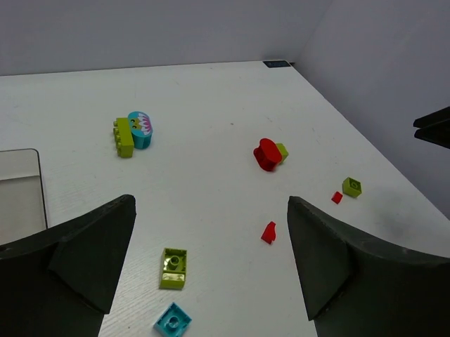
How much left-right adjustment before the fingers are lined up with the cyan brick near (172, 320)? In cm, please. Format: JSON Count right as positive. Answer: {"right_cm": -5.2}
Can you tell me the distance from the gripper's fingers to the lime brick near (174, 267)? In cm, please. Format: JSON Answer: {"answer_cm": 25.2}
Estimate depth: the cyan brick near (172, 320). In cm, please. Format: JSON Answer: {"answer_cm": 33.4}
